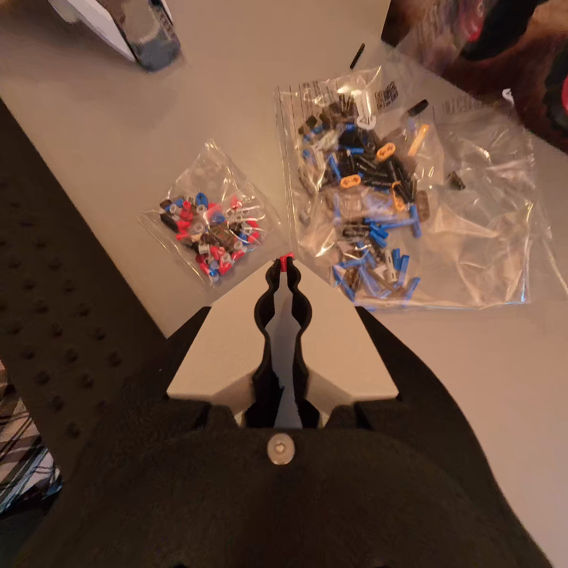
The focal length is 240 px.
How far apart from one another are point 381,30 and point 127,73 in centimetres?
23.3

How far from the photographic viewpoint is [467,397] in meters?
0.161

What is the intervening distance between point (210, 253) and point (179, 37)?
217mm

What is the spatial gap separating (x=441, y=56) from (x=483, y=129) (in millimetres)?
67

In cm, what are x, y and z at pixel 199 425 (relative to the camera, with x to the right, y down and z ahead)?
(-2.1, 3.5, 5.8)

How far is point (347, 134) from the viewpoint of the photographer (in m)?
0.189

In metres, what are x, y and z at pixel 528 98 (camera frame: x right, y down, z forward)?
(0.175, -0.133, 0.171)

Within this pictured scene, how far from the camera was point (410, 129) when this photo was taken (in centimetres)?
18.8

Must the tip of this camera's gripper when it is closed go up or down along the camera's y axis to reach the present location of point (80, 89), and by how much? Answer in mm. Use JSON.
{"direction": "up", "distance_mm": 167}

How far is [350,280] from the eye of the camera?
176 mm

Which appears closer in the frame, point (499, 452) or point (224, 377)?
point (224, 377)

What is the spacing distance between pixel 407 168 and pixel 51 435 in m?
0.313

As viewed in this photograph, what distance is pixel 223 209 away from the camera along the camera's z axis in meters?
0.192

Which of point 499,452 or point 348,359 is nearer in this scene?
point 348,359

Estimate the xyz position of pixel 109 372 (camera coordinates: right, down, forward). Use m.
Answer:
(-0.119, 0.060, 0.162)

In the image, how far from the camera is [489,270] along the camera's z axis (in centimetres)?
17.1

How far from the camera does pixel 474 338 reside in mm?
166

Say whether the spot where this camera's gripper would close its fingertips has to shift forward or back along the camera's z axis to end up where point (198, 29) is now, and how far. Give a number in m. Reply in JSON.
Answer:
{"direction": "forward", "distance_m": 0.071}

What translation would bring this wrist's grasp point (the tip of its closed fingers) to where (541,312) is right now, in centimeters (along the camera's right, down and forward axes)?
(17.8, 3.5, 1.3)

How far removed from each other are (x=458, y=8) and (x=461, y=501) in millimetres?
269

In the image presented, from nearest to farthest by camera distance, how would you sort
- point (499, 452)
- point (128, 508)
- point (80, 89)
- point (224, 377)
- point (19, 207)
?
1. point (128, 508)
2. point (224, 377)
3. point (499, 452)
4. point (19, 207)
5. point (80, 89)

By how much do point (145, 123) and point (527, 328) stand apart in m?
0.343

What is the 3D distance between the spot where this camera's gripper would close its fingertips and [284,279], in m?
0.031

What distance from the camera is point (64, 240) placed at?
0.594 ft

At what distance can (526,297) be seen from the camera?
165 mm

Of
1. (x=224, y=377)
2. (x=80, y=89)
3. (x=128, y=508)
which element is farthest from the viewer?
(x=80, y=89)

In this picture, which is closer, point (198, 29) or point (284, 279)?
point (284, 279)
